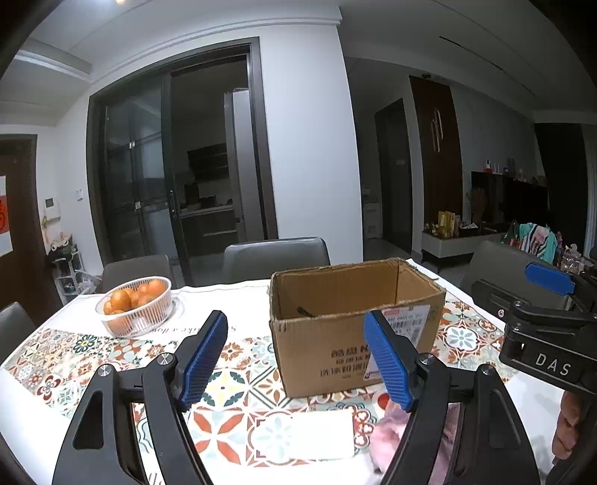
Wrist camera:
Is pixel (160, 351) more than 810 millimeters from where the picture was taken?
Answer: No.
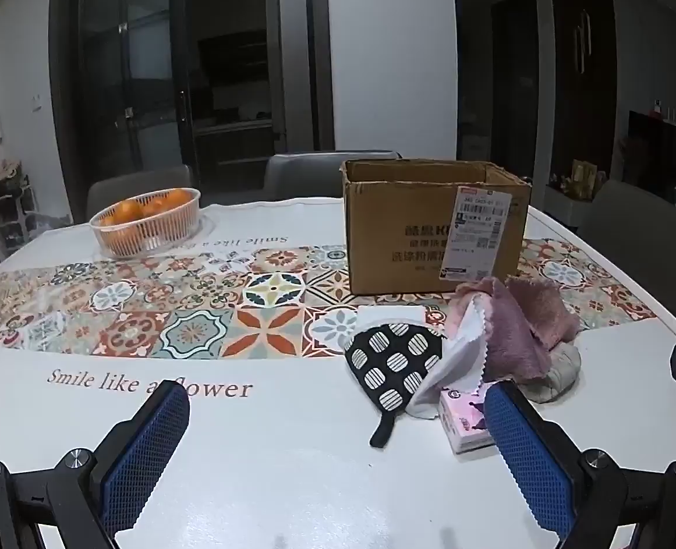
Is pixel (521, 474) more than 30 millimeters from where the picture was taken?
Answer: Yes.
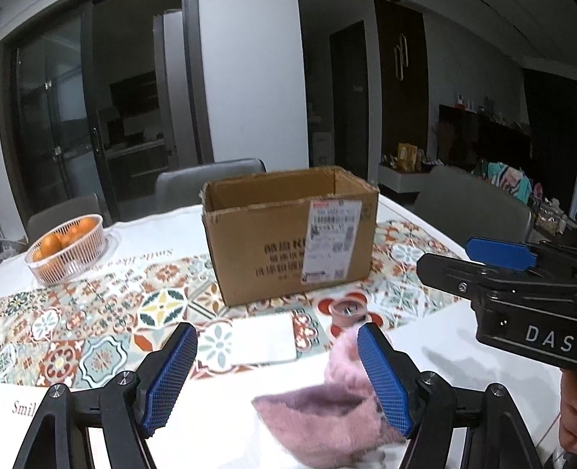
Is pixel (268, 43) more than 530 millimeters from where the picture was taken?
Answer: Yes.
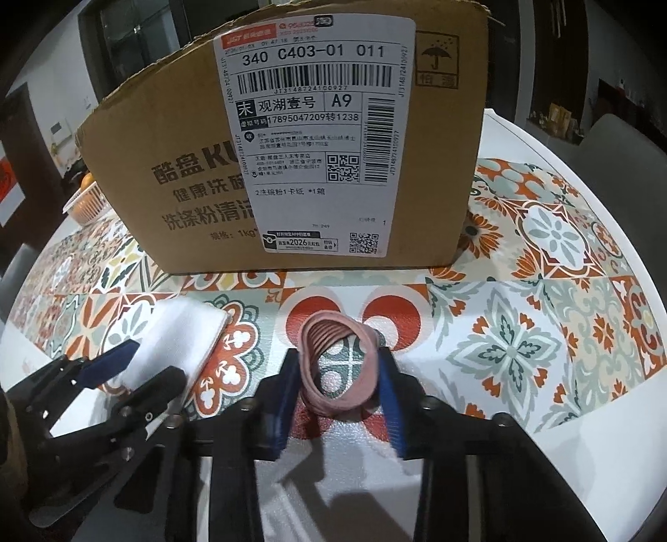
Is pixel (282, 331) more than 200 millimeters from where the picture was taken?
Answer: No.
